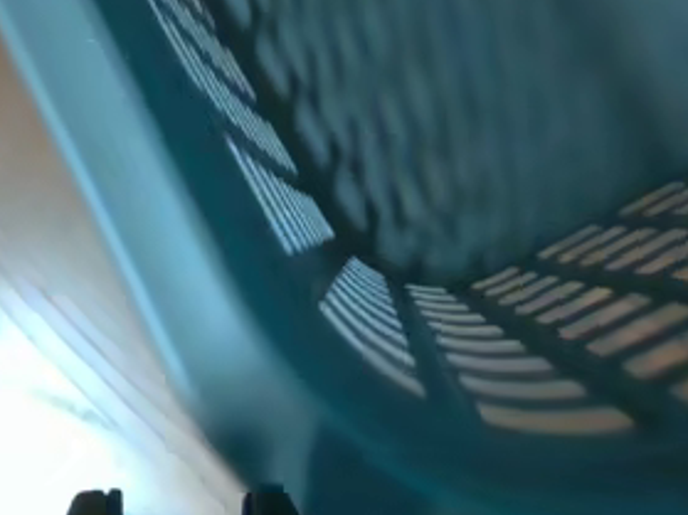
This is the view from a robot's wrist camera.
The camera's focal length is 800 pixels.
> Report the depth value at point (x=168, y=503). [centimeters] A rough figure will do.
38 centimeters
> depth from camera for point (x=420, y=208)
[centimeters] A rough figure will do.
36 centimeters
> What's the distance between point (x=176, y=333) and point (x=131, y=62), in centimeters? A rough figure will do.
4 centimeters
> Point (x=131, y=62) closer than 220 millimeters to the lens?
yes
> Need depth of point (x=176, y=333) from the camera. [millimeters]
107 millimeters
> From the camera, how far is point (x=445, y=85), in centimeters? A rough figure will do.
36 centimeters
